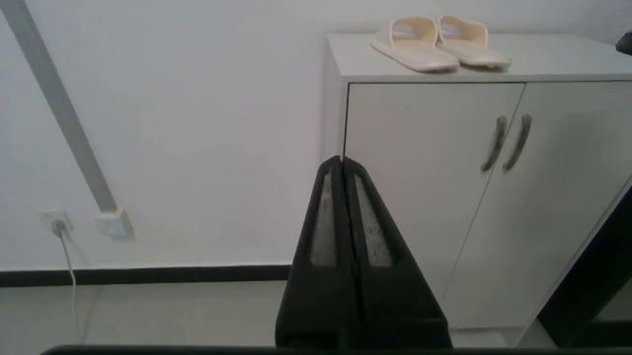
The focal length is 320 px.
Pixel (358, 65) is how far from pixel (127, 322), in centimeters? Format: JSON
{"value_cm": 85.3}
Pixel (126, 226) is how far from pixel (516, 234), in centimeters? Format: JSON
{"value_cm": 83.6}
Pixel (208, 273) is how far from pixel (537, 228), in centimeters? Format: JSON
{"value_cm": 77.4}
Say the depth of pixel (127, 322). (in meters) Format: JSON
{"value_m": 0.821}
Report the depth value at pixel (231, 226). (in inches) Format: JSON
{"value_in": 31.9}
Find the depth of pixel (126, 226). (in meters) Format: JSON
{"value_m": 0.779}
